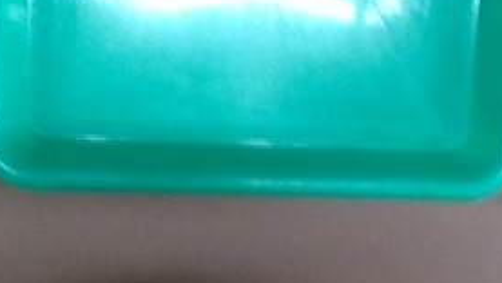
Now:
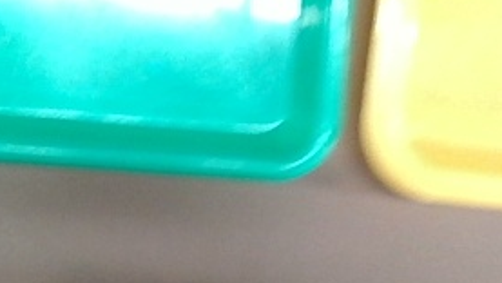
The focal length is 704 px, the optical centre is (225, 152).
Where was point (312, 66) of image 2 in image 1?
[499, 85]
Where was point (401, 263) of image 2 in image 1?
out of view
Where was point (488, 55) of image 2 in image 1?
out of view
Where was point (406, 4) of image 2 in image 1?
out of view
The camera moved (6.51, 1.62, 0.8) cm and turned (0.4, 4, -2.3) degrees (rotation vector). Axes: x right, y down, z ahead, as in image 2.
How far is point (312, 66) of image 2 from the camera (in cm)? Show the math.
In image 1: (499, 85)
Lens distortion: small
Corrected for the turn = (499, 85) rotated by (-0.4, -4, 2.3) degrees = (446, 101)
Parallax in x = 446 - 312 = 134 px
Pixels from centre = 446 - 225 = 221 px
Depth = (focal length * move right - pixels from centre * move ahead) / parallax = (704 * 6.51 - 221 * 0.8) / 134 = (4583.04 - 176.8) / 134 = 4406.24 / 134 = 32.9 cm
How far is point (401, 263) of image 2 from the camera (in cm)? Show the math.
In image 1: out of view, so can't triangulate
Estimated depth ≈ 35.2 cm
